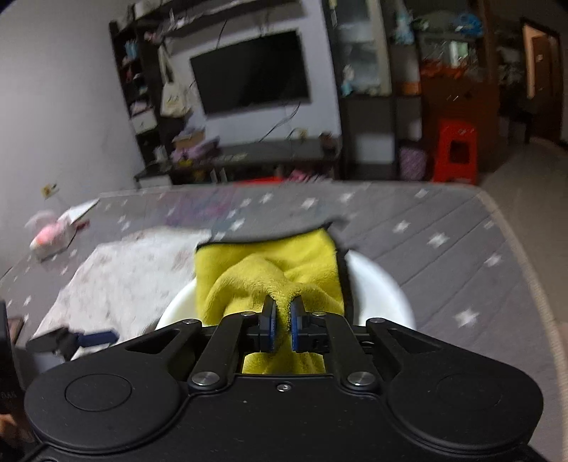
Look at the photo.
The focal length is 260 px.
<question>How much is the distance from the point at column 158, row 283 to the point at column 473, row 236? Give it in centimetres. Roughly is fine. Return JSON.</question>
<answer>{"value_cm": 46}</answer>
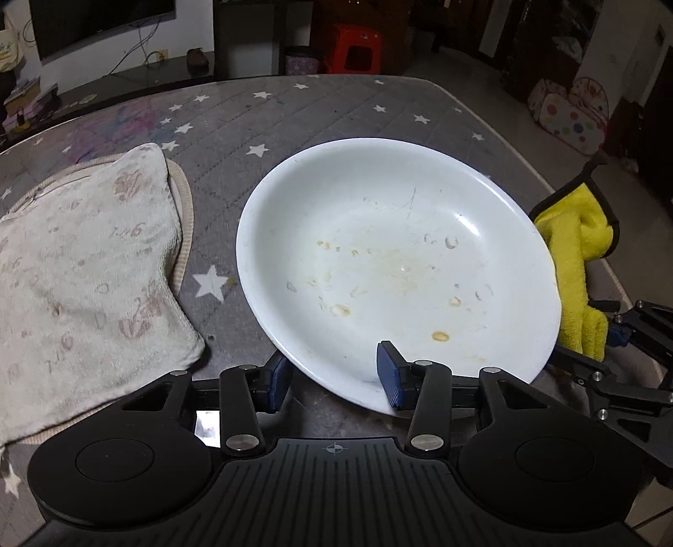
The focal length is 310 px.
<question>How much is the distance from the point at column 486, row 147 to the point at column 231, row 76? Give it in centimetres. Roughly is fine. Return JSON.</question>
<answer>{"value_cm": 197}</answer>
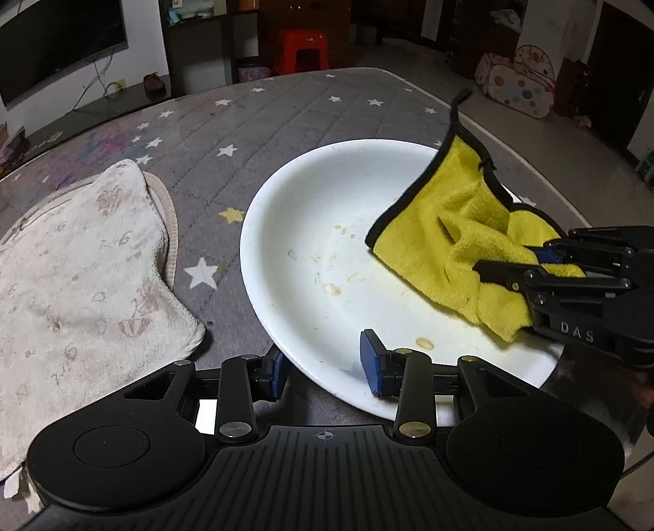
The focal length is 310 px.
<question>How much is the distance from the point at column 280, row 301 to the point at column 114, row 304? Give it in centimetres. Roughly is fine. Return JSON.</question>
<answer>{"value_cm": 13}</answer>
